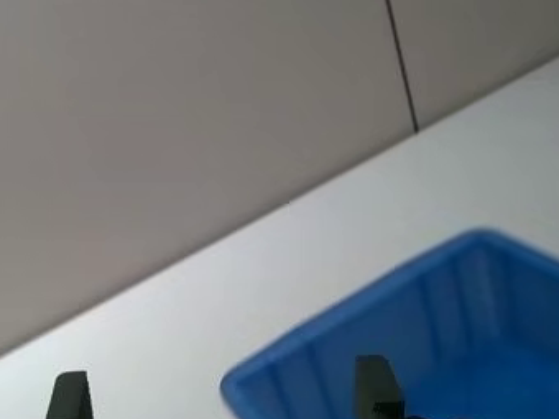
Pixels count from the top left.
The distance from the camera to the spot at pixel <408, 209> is 54.3 centimeters.
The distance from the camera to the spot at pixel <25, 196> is 47.9 centimeters.
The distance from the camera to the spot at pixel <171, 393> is 42.4 centimeters.
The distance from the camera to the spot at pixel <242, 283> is 50.8 centimeters.
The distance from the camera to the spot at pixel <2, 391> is 45.3 centimeters.
